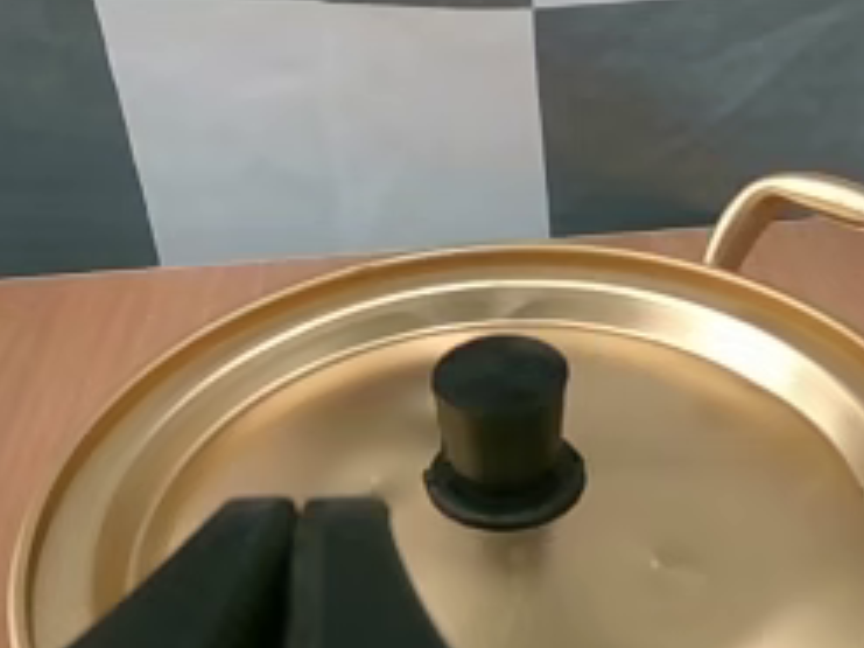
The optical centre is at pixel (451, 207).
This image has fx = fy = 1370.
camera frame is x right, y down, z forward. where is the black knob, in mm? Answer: (10, 45, 235)
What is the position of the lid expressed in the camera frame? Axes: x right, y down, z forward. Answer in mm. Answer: (46, 66, 221)
